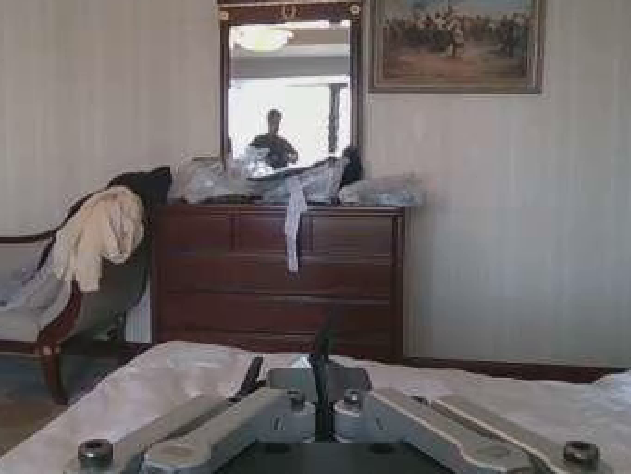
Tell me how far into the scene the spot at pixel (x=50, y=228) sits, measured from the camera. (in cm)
395.3 centimeters

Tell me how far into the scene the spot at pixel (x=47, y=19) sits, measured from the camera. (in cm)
382.5 centimeters

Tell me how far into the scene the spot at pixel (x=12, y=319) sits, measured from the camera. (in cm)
321.4 centimeters

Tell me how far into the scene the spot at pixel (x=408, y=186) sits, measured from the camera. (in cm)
321.5 centimeters

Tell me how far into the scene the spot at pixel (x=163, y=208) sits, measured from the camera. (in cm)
331.5 centimeters

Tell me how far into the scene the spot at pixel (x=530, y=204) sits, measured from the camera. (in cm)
353.3 centimeters

